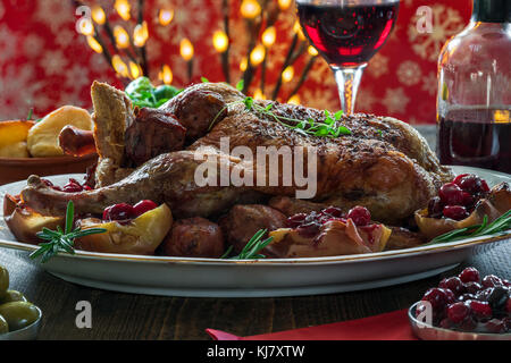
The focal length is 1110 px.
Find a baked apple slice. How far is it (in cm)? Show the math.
Location: (328, 235)
Edge pixels: (264, 250), (390, 229)
Size in pixels = sqrt((390 - 264)^2 + (250 - 229)^2) = 128 px
Actual size: about 8.2 cm
Depth = focal length * actual size / size in pixels = 1110 * 8.2 / 128 = 71.1 cm
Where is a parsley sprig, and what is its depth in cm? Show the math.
Location: (295, 123)
Edge pixels: (224, 107), (350, 131)
Size in pixels = sqrt((350 - 224)^2 + (131 - 107)^2) = 128 px
Actual size: about 9.5 cm
Depth = focal length * actual size / size in pixels = 1110 * 9.5 / 128 = 82.4 cm
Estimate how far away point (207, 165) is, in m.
0.76
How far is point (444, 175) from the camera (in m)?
0.86
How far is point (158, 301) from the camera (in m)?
0.71
